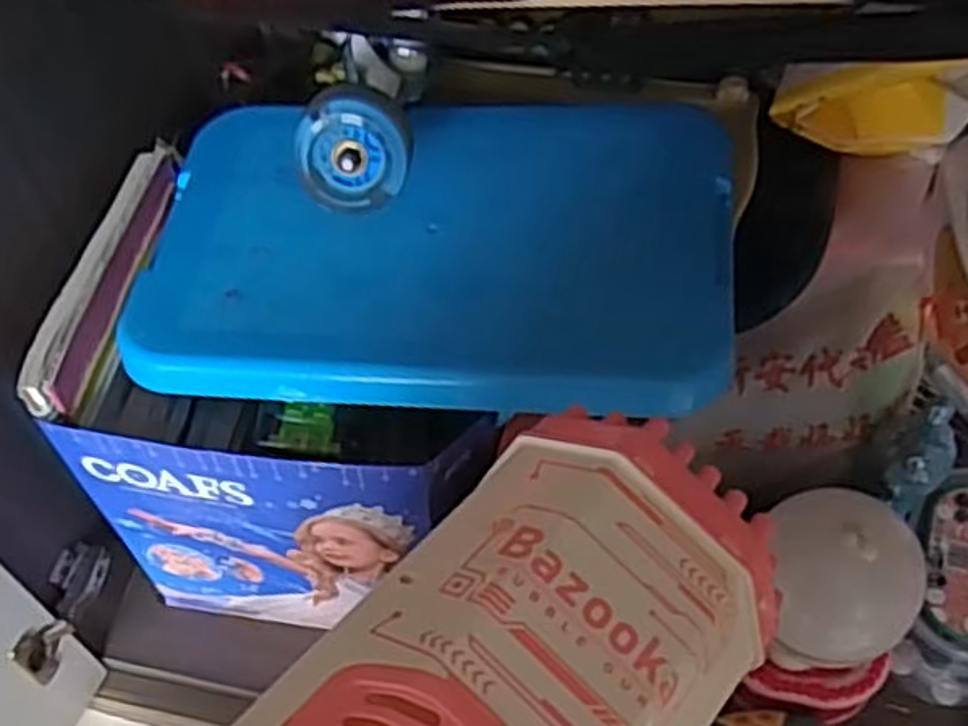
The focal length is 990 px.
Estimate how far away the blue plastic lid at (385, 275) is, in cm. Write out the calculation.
Edge pixels: (126, 298), (733, 314)
Real size ≈ 38.4 cm
Size in pixels = √((733 − 126)² + (314 − 298)²) = 607 px
Distance from the camera = focal length × real size ÷ size in pixels = 990 × 38.4 ÷ 607 = 62.6 cm
